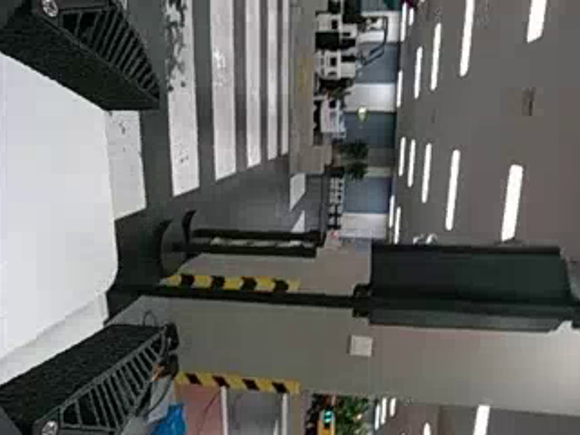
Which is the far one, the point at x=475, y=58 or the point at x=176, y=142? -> The point at x=475, y=58
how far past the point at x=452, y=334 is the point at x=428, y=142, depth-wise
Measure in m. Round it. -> Around 6.1m
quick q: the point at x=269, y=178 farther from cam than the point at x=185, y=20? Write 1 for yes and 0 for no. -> 1
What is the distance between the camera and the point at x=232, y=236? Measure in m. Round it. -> Around 2.7m
